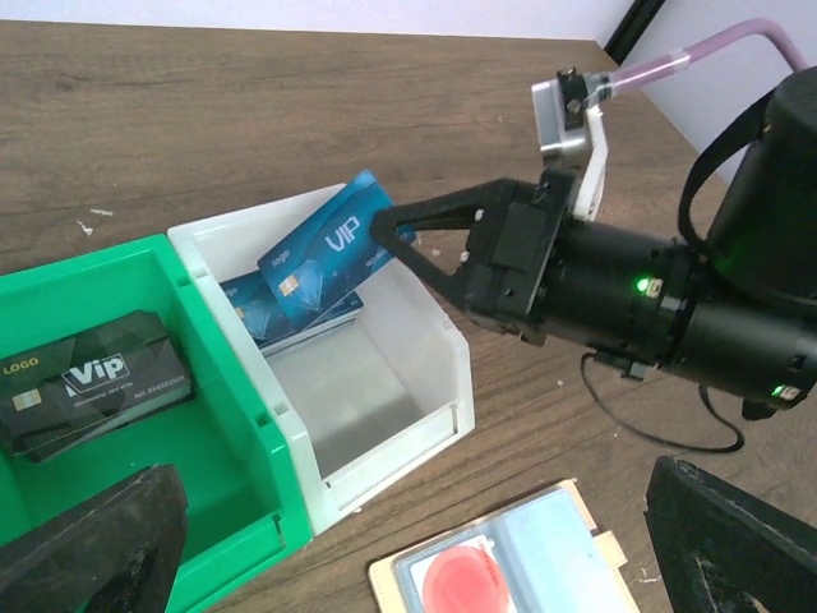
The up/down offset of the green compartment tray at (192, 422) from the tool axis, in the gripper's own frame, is 12 cm down.
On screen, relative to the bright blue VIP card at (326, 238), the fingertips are lower.
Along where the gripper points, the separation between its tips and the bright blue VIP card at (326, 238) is 20 cm.
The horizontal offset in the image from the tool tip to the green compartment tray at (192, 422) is 13 cm to the left.
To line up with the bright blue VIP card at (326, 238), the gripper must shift left.
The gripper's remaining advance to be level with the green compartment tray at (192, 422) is 17 cm.
